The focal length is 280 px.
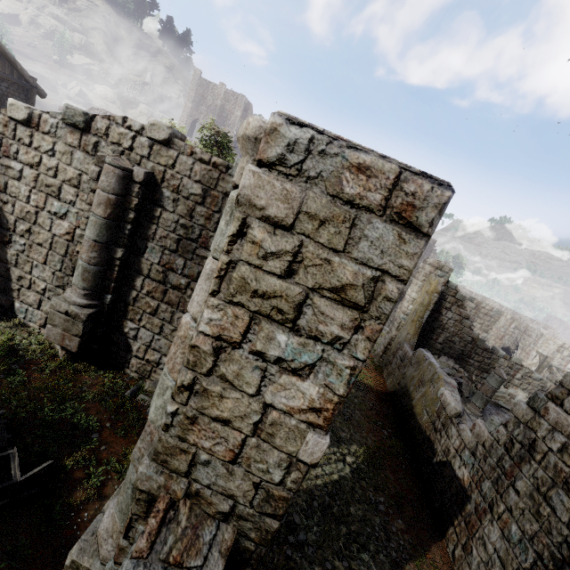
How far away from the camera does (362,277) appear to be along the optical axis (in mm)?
1998

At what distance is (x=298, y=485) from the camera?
241 centimetres

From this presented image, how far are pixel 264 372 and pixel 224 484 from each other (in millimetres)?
1140

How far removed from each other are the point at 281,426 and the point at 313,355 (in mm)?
667

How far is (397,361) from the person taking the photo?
1573cm

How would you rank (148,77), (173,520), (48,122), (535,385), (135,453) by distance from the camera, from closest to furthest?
(173,520) < (135,453) < (48,122) < (535,385) < (148,77)

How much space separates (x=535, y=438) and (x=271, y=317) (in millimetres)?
7865

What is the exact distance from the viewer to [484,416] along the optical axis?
12.9 metres

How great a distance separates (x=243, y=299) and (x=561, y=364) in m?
34.0

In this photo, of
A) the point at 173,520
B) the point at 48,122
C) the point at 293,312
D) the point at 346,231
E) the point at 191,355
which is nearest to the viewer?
the point at 346,231

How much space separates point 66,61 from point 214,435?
339 feet

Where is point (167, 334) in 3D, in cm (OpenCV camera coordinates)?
(-327, 138, 796)

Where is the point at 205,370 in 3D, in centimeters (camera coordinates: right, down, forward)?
(-64, 68, 228)

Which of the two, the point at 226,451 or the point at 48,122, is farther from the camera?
the point at 48,122

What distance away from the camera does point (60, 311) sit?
730 cm

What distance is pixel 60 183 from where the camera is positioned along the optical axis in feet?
24.4

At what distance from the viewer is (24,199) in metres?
7.63

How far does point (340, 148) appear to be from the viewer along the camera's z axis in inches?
72.7

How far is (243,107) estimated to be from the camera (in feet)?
190

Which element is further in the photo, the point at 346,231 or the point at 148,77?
the point at 148,77

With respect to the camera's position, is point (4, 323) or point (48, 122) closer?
point (48, 122)

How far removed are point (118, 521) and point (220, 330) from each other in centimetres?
285

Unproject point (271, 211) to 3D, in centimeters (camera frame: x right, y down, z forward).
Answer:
(-9, -50, 195)
